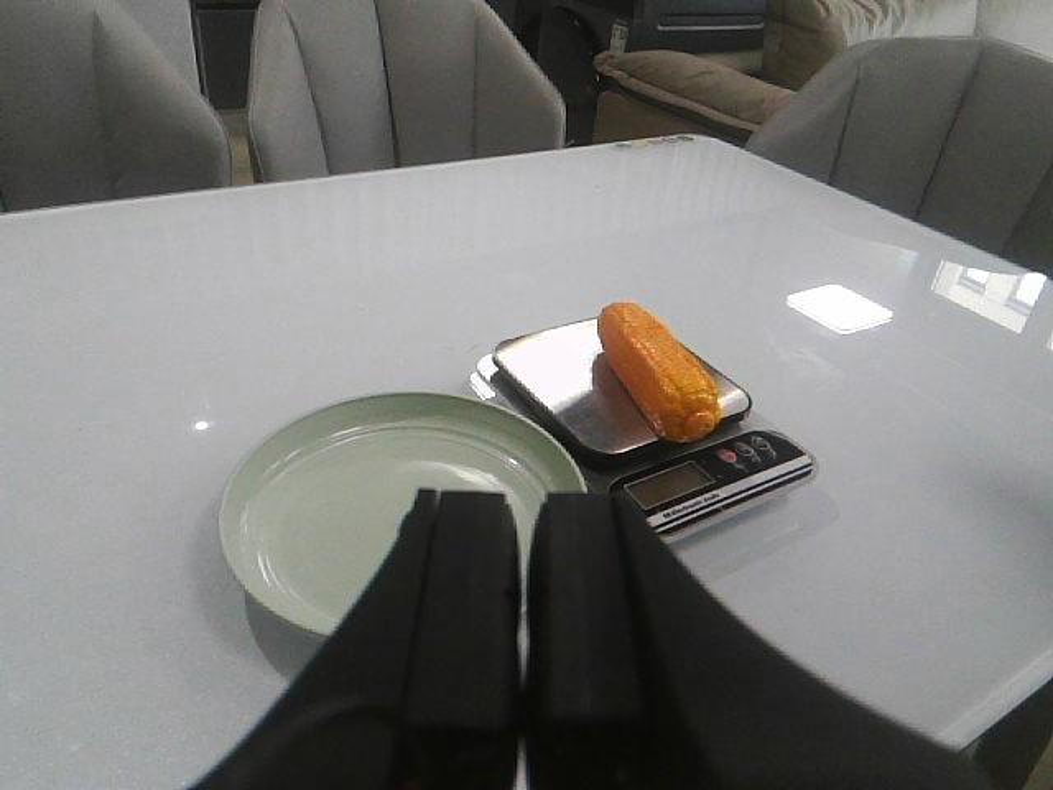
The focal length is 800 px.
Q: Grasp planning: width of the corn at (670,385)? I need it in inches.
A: 1.7 inches
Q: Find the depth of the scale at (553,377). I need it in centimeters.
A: 53.9 centimeters
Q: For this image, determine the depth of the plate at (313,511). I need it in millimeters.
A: 455 millimeters
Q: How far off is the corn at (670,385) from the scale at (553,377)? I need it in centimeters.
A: 9.1 centimeters
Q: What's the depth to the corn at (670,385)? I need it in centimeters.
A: 47.7 centimeters
